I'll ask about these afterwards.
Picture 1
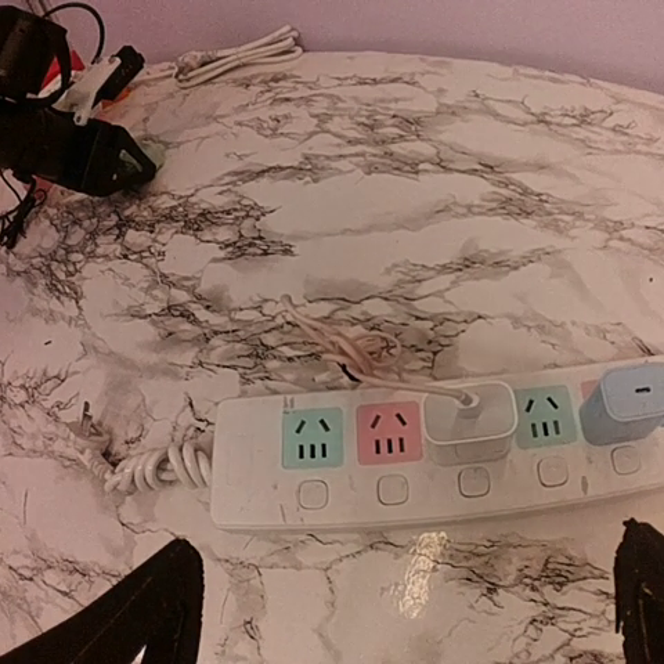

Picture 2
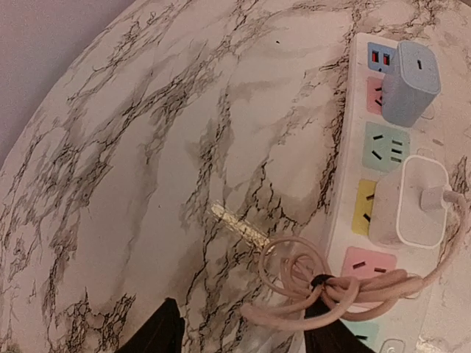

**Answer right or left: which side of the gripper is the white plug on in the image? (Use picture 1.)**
right

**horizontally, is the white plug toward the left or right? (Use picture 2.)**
right

